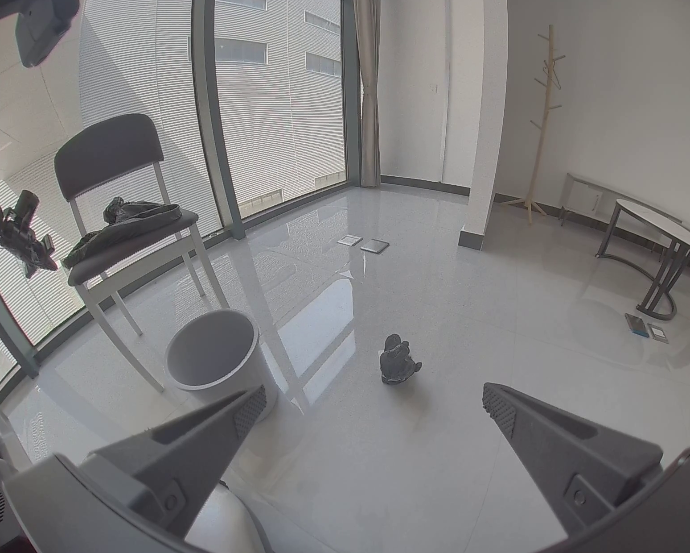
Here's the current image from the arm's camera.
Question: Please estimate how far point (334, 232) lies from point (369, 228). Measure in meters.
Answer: approx. 0.225 meters

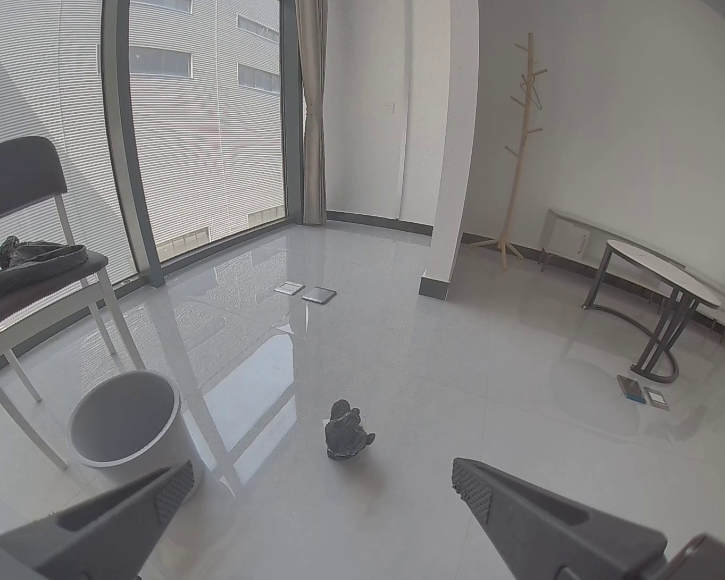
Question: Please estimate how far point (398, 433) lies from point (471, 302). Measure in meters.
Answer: approx. 0.878 meters

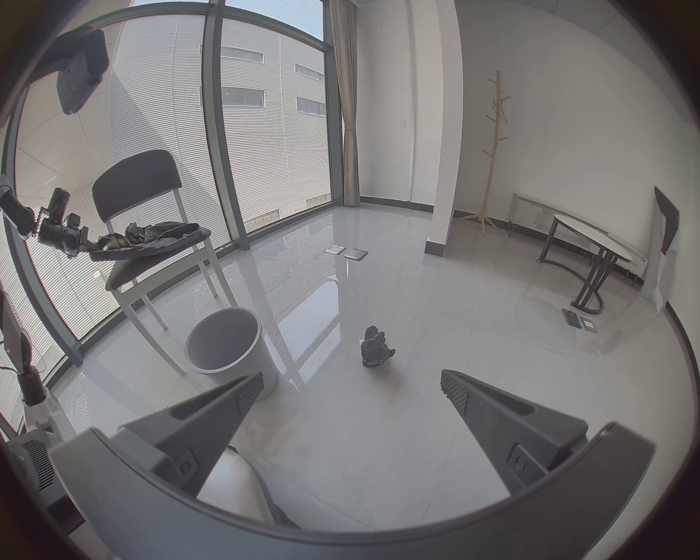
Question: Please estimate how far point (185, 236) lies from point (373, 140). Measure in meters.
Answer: approx. 2.392 meters

